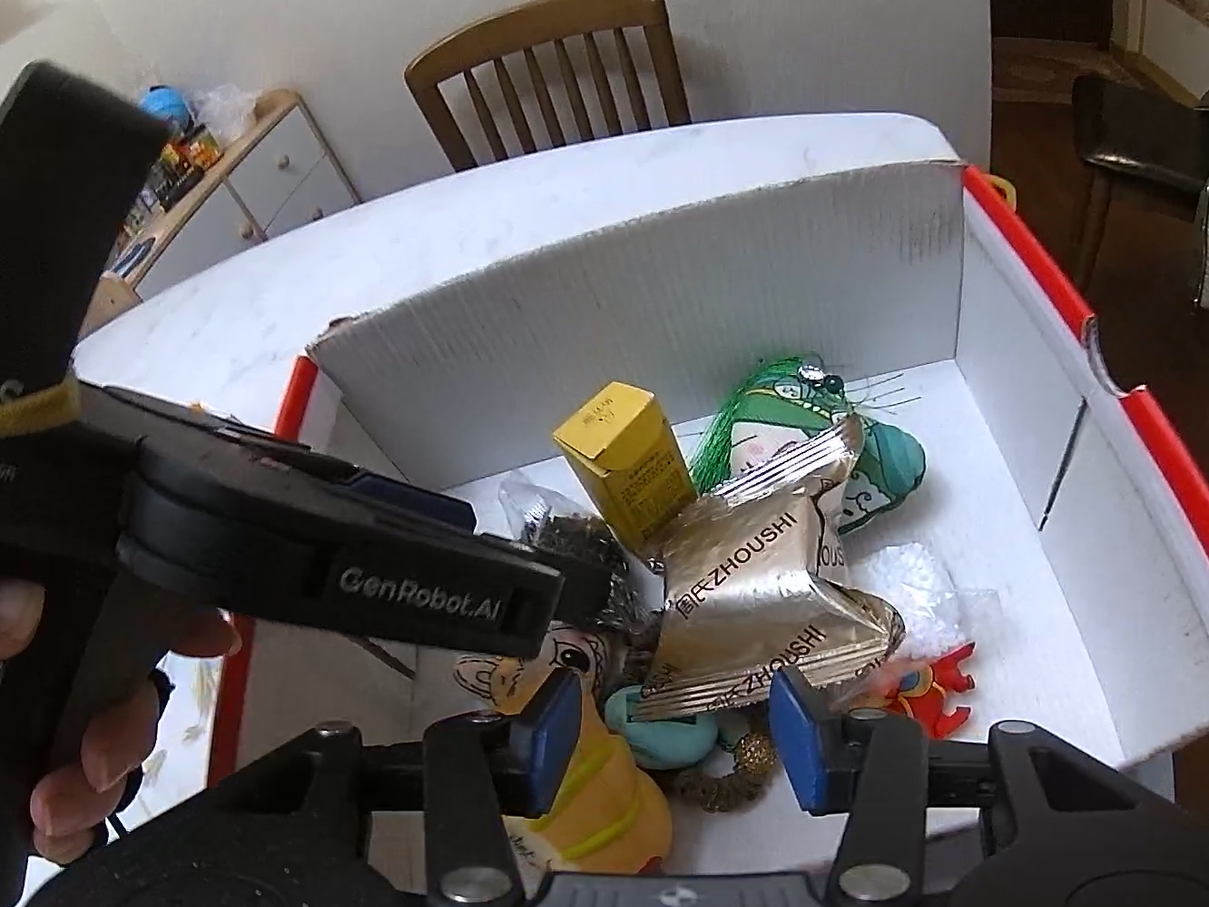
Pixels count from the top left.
Can you estimate how long the yellow carton located at (619, 443) is?
a) 2.4 cm b) 3.5 cm c) 5.3 cm
=> c
Quick check: how far is the yellow carton located at (619, 443) from the green plush located at (791, 398)?
a) 7.7 cm b) 12.4 cm
=> a
How wide is the yellow carton located at (619, 443), so I know how far to open the claw?
a) 3.5 cm b) 6.3 cm
=> a
depth of the green plush located at (791, 398)
a) 45.6 cm b) 14.5 cm c) 25.7 cm d) 81.0 cm
=> c
Camera distance of the yellow carton located at (619, 443)?
a) 10.4 cm b) 46.1 cm c) 97.4 cm d) 21.9 cm
=> d
